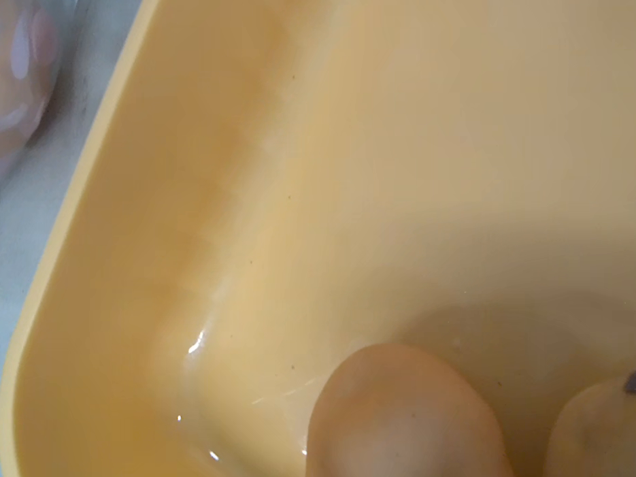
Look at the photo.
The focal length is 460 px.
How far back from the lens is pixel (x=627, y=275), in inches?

6.0 inches

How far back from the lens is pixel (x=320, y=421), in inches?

5.3 inches

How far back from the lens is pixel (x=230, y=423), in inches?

7.7 inches

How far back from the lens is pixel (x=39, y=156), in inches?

10.8 inches

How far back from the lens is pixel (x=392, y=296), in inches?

7.0 inches

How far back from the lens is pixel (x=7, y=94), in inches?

8.9 inches

